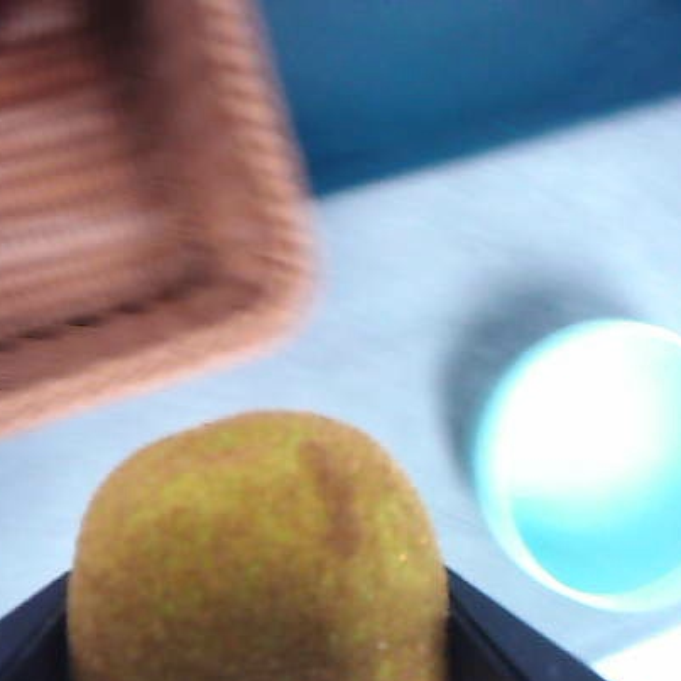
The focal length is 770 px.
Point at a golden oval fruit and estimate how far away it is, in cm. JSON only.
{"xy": [261, 617], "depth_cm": 9.0}
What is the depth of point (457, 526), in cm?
37.5
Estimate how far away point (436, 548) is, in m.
0.101
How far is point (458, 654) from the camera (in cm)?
10.4
